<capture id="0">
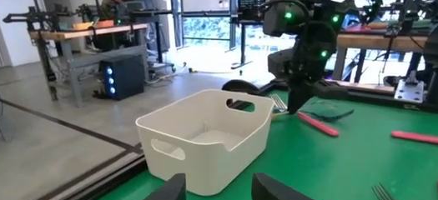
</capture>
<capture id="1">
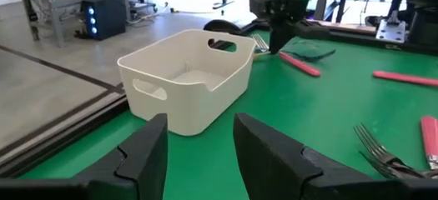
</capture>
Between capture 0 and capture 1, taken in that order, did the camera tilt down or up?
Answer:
down
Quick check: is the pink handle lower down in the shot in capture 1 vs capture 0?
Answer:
no
